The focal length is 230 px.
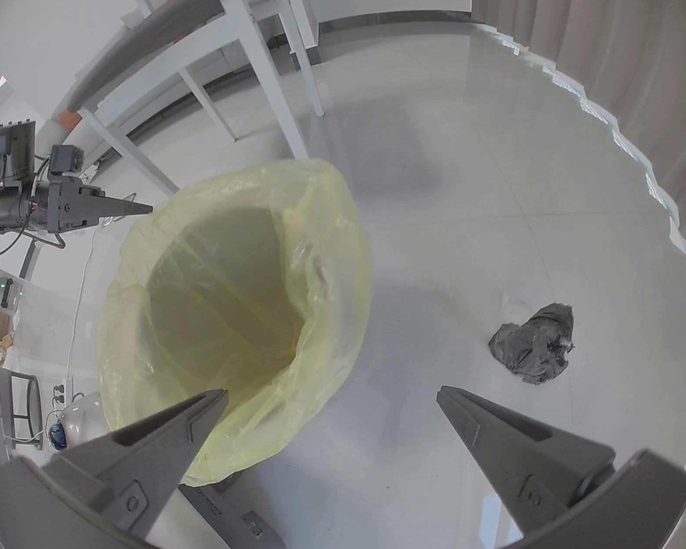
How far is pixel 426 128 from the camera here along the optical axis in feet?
1.780

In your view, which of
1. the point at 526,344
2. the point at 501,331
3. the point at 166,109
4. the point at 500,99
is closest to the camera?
the point at 526,344

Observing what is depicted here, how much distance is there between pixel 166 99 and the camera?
84.7 centimetres

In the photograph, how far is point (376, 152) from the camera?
1.755ft

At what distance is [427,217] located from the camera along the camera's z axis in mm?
437

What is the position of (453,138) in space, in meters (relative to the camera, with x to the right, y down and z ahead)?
(0.295, -0.359, 0.512)

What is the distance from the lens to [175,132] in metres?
0.948

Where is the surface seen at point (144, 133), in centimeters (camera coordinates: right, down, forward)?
(-150.3, -109.8, 118.2)

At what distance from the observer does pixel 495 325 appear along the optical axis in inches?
13.37

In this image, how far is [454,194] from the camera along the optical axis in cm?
44.7

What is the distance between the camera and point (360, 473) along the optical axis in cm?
29.1

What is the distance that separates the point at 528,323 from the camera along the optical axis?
239mm

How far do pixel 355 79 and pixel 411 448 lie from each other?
3.739 feet

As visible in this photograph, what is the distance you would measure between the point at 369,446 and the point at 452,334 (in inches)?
8.97

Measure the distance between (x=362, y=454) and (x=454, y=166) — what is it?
2.010 feet

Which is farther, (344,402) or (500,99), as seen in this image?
(500,99)

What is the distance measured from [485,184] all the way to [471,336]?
1.101 ft

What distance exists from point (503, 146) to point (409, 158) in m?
0.270

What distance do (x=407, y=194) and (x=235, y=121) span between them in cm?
81.9

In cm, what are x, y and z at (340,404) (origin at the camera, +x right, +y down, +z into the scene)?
(-0.2, 21.5, 34.2)

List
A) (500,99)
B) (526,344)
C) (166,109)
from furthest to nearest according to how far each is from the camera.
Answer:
(166,109), (500,99), (526,344)

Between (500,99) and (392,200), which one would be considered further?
(500,99)

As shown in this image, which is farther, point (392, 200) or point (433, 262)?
point (392, 200)
